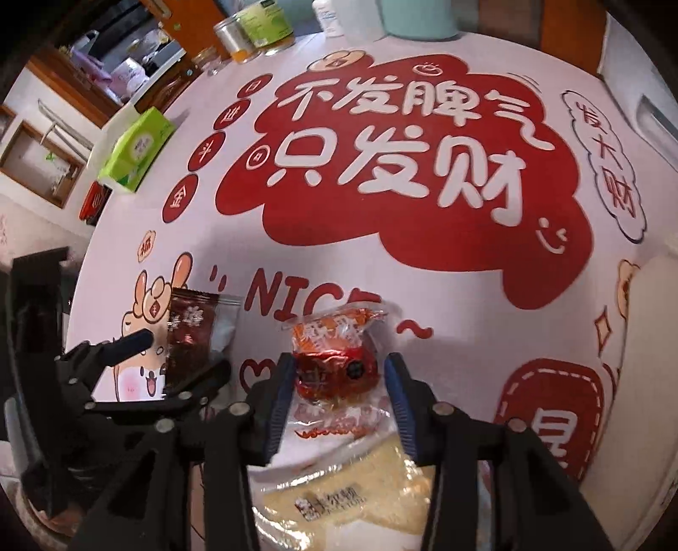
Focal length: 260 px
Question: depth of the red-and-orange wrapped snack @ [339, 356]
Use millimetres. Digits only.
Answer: 115

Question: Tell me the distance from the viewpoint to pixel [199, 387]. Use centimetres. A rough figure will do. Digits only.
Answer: 12

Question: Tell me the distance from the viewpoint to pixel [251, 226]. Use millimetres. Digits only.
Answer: 185

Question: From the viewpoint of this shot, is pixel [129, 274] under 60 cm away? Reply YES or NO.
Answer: YES

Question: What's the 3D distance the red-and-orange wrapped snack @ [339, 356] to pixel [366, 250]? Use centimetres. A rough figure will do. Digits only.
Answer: 7

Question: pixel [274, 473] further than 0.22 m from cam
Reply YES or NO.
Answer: NO

